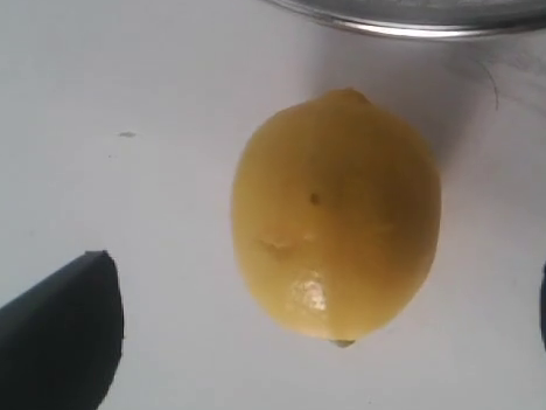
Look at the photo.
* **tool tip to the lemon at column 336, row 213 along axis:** 18 millimeters
